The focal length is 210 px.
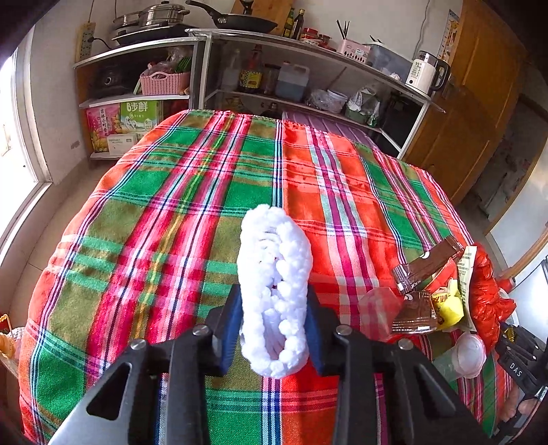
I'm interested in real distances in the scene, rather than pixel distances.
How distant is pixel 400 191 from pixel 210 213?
28.4cm

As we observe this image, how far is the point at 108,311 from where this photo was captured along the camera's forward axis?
0.096 metres

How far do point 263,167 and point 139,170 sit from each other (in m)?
0.140

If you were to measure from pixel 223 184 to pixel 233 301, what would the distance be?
134mm

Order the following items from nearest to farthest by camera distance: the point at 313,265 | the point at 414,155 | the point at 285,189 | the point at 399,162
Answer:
the point at 313,265 < the point at 285,189 < the point at 399,162 < the point at 414,155

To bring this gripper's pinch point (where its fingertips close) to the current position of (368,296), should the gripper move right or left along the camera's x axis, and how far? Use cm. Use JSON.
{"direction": "right", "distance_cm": 6.7}

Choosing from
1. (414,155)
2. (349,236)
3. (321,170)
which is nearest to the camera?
(349,236)

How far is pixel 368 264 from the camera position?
0.169 metres

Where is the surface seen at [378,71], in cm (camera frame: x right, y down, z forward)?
(44.0, -67.2, 58.2)

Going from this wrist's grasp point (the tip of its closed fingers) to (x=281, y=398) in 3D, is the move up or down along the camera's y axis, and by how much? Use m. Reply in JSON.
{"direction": "down", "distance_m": 0.057}

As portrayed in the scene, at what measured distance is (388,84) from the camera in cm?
71.1

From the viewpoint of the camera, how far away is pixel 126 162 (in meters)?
0.194

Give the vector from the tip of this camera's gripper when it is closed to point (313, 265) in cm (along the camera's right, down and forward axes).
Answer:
(3.2, -1.2, 2.5)

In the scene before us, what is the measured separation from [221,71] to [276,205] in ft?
3.468

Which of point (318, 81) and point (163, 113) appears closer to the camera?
point (163, 113)

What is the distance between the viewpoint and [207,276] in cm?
13.2

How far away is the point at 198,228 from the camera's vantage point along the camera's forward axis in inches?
6.14

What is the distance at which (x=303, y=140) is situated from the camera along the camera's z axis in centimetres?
30.3

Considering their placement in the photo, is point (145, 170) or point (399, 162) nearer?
point (145, 170)

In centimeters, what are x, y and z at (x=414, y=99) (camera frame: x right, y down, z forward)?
(88.3, -83.8, 86.4)

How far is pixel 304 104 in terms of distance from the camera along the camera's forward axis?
97.2cm

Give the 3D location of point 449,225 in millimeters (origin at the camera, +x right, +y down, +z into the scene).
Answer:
(307, -18, 265)

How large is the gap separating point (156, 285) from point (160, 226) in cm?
5.2

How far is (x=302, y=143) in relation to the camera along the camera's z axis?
29.6 centimetres

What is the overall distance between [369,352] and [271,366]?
0.042 meters

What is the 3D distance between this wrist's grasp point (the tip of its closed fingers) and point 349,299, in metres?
0.060

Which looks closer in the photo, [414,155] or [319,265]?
[319,265]
